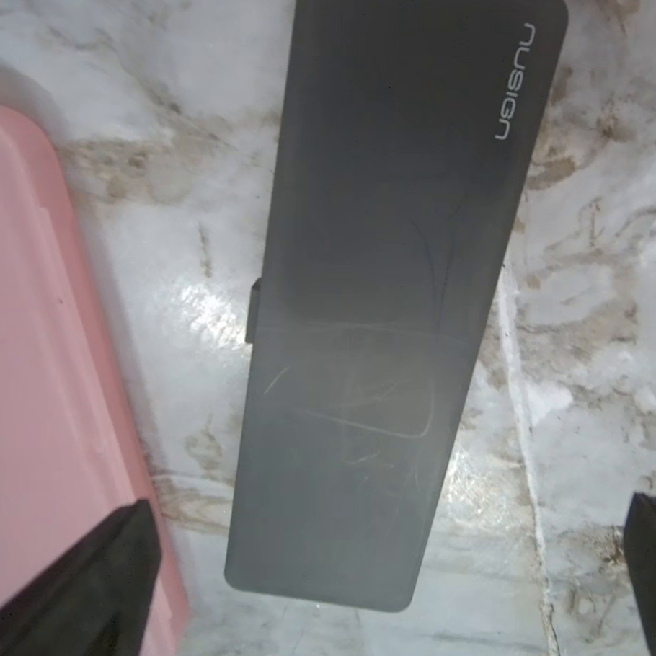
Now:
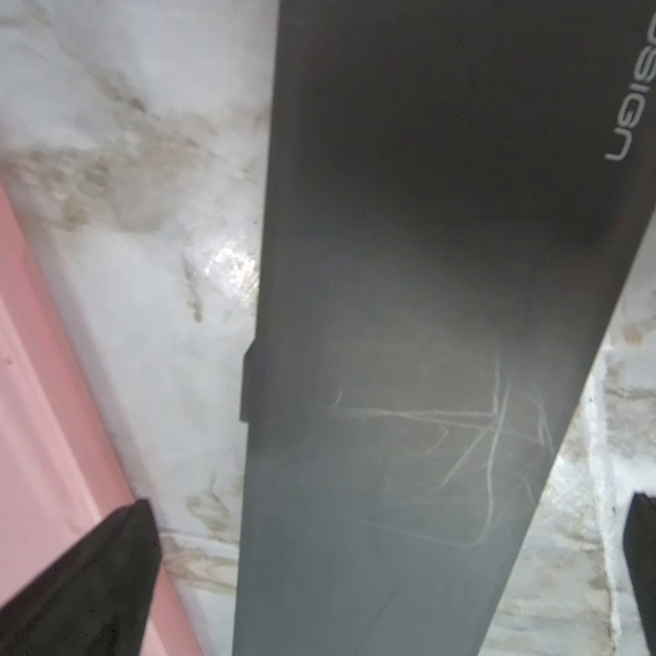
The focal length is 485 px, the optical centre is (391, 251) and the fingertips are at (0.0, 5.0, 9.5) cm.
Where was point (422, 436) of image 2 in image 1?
[382, 343]
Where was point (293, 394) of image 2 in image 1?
[288, 315]
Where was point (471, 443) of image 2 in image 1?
[417, 348]
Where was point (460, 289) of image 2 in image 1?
[407, 229]
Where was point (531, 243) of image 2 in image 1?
[452, 195]
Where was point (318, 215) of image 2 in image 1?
[311, 176]
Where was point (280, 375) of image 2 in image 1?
[278, 299]
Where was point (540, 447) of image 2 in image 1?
[466, 348]
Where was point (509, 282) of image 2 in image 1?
[439, 223]
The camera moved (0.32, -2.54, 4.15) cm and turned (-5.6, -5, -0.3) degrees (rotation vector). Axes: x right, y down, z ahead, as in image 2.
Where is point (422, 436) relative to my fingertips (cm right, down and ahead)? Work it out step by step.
In image 1: (382, 343)
Lens distortion: small
Corrected for the turn = (382, 343) rotated by (5.6, 5, 0.3) degrees = (424, 295)
Parallax in y = 295 - 436 = -141 px
Pixels from centre = 295 - 251 = 44 px
Depth = (focal length * move down - pixels from centre * move ahead) / parallax = (485 * (-2.54) - 44 * 4.15) / (-141) = (-1231.9 - 182.6) / (-141) = -1414.5 / (-141) = 10.0 cm
Right of the camera ≈ 0.6 cm
Down from the camera ≈ 3.6 cm
Offset = (right, down, depth) - fingertips = (0.6, 3.6, 10.0) - (0.0, 5.0, 9.5) = (0.6, -1.4, 0.5) cm
Between the fingers? maybe
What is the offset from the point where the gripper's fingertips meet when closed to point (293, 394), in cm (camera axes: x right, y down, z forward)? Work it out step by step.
In image 1: (288, 315)
Lens distortion: small
Corrected for the turn = (288, 315) rotated by (5.6, 5, 0.3) degrees = (332, 266)
Parallax in y = 266 - 394 = -128 px
Pixels from centre = 266 - 251 = 15 px
Depth = (focal length * move down - pixels from centre * move ahead) / parallax = (485 * (-2.54) - 15 * 4.15) / (-128) = (-1231.9 - 62.25) / (-128) = -1294.15 / (-128) = 10.1 cm
Right of the camera ≈ -2.0 cm
Down from the camera ≈ 2.8 cm
Offset = (right, down, depth) - fingertips = (-2.0, 2.8, 10.1) - (0.0, 5.0, 9.5) = (-2.0, -2.2, 0.6) cm
Between the fingers? no
